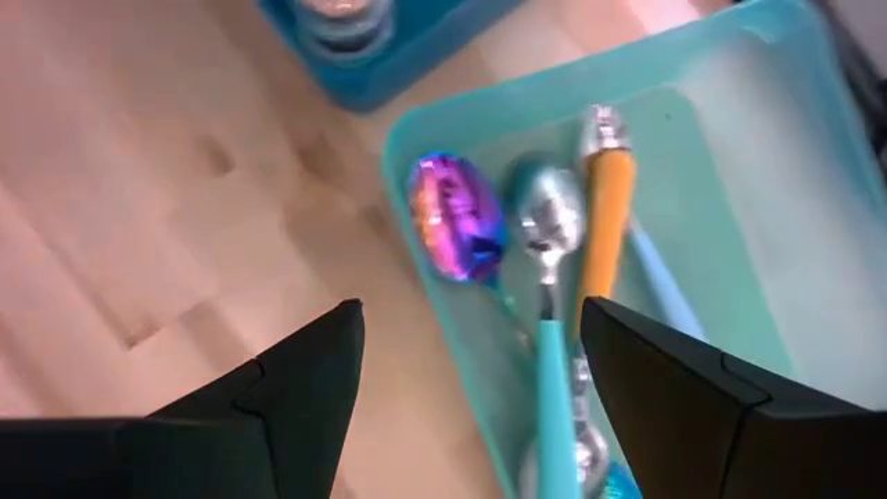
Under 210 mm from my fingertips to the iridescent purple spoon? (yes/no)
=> yes
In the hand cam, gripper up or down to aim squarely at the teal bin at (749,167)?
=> up
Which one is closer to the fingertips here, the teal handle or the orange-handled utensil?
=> the teal handle
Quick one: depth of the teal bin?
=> 243 mm
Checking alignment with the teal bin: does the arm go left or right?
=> right
